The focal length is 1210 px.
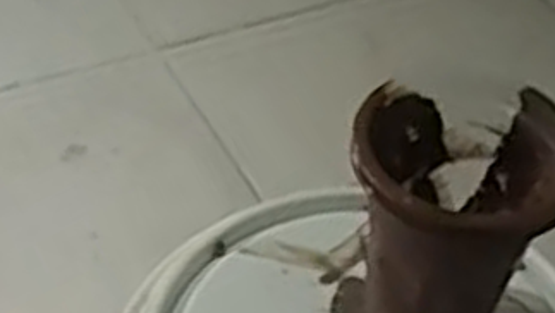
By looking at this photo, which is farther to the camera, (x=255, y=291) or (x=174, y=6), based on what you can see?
(x=174, y=6)

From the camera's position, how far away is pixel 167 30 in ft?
2.996

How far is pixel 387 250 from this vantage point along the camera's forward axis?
0.404m

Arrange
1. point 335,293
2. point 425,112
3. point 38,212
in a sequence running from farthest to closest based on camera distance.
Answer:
point 38,212 → point 335,293 → point 425,112

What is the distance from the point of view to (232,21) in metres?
0.928

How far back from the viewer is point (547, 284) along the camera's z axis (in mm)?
490

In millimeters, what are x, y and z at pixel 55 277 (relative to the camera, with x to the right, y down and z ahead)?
(-133, 72, 718)

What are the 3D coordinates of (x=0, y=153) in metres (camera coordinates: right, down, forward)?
(-0.187, -0.002, 0.816)

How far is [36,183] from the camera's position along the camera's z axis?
2.603 feet

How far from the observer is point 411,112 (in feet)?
1.377

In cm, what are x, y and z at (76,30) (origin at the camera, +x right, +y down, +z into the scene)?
(-15.1, -9.4, 91.1)

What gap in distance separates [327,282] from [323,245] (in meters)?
0.023

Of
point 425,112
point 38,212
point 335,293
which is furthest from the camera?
point 38,212

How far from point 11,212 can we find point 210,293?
320 millimetres

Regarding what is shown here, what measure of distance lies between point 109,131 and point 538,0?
1.199ft

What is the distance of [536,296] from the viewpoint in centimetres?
48.4

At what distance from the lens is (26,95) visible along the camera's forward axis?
852 millimetres

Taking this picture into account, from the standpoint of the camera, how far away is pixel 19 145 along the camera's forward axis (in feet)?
2.689

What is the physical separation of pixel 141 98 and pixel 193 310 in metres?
0.395

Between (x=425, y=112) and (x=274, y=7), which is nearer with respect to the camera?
(x=425, y=112)

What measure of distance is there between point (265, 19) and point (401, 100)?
0.526 meters

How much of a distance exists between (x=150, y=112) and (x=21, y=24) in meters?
0.142
